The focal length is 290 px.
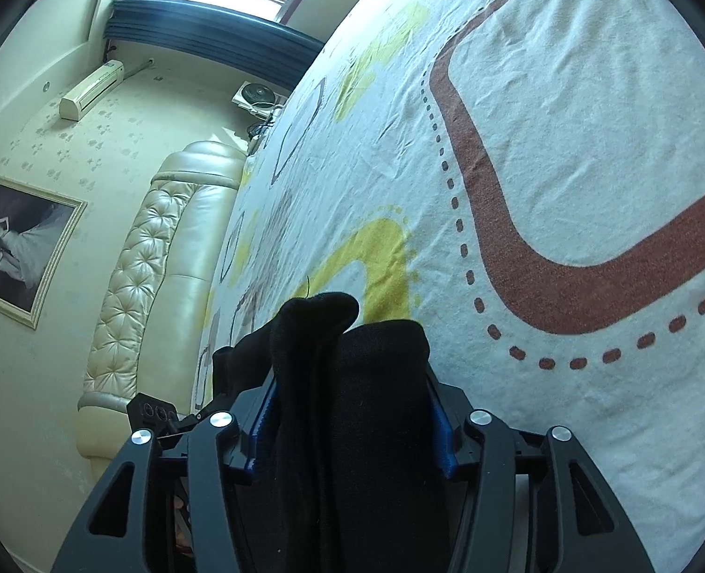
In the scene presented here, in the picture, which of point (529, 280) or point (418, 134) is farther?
point (418, 134)

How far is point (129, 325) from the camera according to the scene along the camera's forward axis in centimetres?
93.7

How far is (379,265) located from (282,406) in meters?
0.09

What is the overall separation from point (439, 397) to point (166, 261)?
1365mm

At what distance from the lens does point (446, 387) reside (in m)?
0.09

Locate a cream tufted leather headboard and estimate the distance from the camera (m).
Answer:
(152, 268), 1.082 m

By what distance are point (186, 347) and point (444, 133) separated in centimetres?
115.4

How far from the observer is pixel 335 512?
0.247 feet

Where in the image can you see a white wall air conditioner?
(91, 88)

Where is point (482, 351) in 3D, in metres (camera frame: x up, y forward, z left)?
(-0.022, 0.090, -0.044)

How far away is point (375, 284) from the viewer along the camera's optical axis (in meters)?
0.15

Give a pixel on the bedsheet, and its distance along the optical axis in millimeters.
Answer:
(559, 165), 74 millimeters

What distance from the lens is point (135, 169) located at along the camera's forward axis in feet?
4.55

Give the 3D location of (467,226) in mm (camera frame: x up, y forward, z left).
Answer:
(25, 111, -48)

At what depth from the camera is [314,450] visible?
8.7cm

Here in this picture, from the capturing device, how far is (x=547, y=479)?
1.84 inches

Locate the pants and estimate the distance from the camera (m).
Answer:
(348,376), 0.092 m

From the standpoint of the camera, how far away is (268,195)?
0.54 metres

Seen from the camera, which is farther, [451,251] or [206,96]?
[206,96]

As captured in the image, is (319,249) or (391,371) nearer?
(391,371)

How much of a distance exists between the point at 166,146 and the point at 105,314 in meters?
1.34
